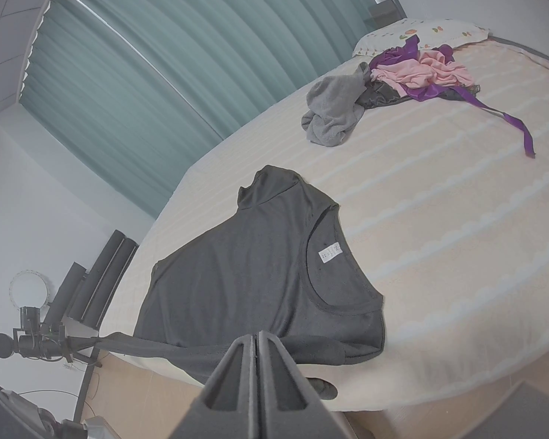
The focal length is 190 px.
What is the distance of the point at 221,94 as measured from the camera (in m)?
1.435

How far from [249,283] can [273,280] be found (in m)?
0.051

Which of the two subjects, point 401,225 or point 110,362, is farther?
point 110,362

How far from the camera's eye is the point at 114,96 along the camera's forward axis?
4.289ft

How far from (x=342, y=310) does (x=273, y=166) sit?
0.420 metres

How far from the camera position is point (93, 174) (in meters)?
1.824

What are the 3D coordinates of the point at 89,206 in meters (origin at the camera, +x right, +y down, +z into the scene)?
(-2.216, -0.208, 1.709)

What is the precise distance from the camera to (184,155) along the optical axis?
1.837m

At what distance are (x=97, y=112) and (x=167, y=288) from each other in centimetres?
223.9

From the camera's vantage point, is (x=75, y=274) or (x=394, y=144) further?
(x=75, y=274)

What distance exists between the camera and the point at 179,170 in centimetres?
196.6

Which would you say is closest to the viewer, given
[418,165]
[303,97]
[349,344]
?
[349,344]

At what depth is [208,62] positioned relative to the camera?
1238 millimetres

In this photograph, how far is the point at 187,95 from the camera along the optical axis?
4.641 feet

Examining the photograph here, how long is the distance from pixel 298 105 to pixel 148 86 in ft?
4.774

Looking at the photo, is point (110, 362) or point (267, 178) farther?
point (110, 362)

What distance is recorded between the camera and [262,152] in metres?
0.695

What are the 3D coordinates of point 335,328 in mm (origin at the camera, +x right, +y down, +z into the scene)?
(71, 120, 192)

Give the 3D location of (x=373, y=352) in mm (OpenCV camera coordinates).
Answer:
(102, 128, 155)

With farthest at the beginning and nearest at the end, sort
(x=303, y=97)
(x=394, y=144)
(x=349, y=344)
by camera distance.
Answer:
(x=303, y=97)
(x=394, y=144)
(x=349, y=344)

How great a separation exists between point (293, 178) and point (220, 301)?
297 millimetres

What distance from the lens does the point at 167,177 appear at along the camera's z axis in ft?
6.680

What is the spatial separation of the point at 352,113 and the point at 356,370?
522 millimetres
